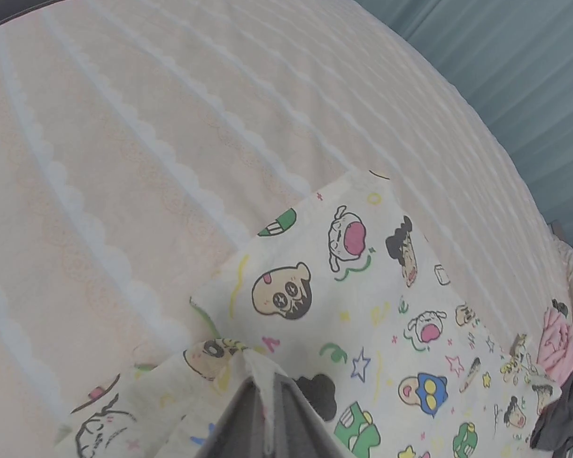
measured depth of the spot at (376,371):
6 inches
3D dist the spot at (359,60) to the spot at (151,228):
20 inches
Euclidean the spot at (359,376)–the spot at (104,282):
7 inches
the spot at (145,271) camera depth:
5 inches
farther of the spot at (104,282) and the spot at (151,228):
the spot at (151,228)
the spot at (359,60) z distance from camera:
17 inches
